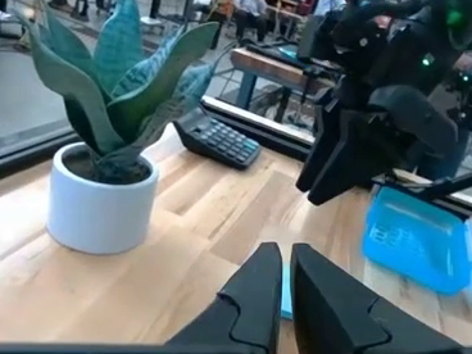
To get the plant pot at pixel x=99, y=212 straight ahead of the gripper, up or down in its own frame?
down
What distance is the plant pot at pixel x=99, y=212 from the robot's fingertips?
approx. 0.303 metres
